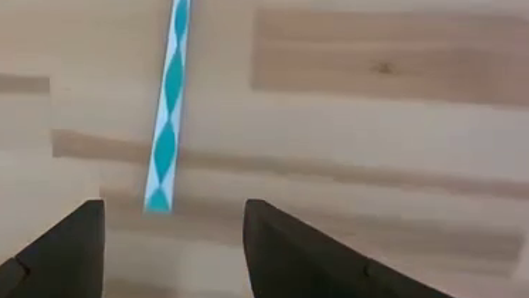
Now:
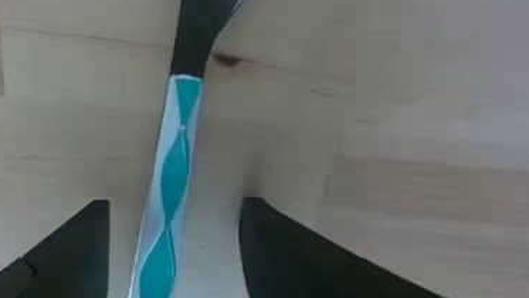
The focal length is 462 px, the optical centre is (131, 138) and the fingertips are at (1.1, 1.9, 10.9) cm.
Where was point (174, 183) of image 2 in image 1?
[181, 19]
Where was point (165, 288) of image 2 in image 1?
[177, 87]
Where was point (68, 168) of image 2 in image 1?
[129, 30]
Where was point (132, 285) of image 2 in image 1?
[162, 89]
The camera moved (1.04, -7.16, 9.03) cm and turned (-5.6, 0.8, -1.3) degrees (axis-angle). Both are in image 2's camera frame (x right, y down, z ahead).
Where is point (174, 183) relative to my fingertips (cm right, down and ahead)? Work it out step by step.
Same point in image 1: (181, 19)
Lens distortion: small
With the camera's turn undone = (181, 19) rotated by (5.6, -0.8, 1.3) degrees = (179, -29)
Shift in y = -29 − 183 = -212 px
Pixels from centre = -29 − 138 = -167 px
Depth = (focal length × move down − pixels from centre × move ahead) ÷ shift = (462 × (-7.16) − (-167) × 9.03) ÷ (-212) = (-3307.92 − (-1508.01)) ÷ (-212) = -1799.91 ÷ (-212) = 8.5 cm
Right of the camera = (x − centre x) × depth ÷ focal length = (174 − 131) × 8.5 ÷ 462 = 0.8 cm
Down from the camera = (y − centre y) × depth ÷ focal length = (183 − 138) × 8.5 ÷ 462 = 0.8 cm
Offset = (right, down, depth) − fingertips = (0.8, 0.8, 8.5) − (1.1, 1.9, 10.9) = (-0.3, -1.1, -2.4) cm
Would closing now pinch that exact spot? maybe
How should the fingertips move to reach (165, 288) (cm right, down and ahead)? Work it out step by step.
Same point in image 1: (177, 87)
Lens distortion: small
With the camera's turn undone = (177, 87) rotated by (5.6, -0.8, 1.3) degrees = (173, 42)
Shift in y = 42 − 288 = -246 px
Pixels from centre = 42 − 138 = -96 px
Depth = (focal length × move down − pixels from centre × move ahead) ÷ shift = (462 × (-7.16) − (-96) × 9.03) ÷ (-246) = (-3307.92 − (-866.88)) ÷ (-246) = -2441.04 ÷ (-246) = 9.9 cm
Right of the camera = (x − centre x) × depth ÷ focal length = (165 − 131) × 9.9 ÷ 462 = 0.7 cm
Down from the camera = (y − centre y) × depth ÷ focal length = (288 − 138) × 9.9 ÷ 462 = 3.2 cm
Offset = (right, down, depth) − fingertips = (0.7, 3.2, 9.9) − (1.1, 1.9, 10.9) = (-0.4, 1.3, -1.0) cm
Would closing now pinch that exact spot? yes
